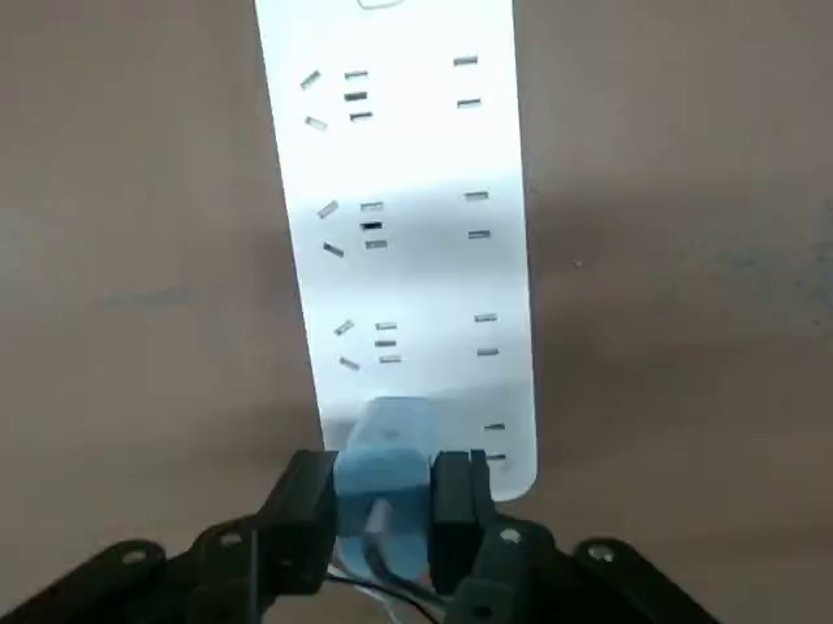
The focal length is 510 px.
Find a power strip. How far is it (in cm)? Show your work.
Position in the image: (404, 234)
Edges: (292, 256), (526, 241)
Apparent span = √((526 − 292)² + (256 − 241)²) = 234 px
Actual span ≈ 8.1 cm
Depth = focal length × actual span ÷ apparent span = 510 × 8.1 ÷ 234 = 17.7 cm
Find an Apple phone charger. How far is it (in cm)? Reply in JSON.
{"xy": [385, 489], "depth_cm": 13.2}
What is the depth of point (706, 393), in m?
0.20
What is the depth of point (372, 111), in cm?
16.3
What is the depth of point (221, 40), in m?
0.18
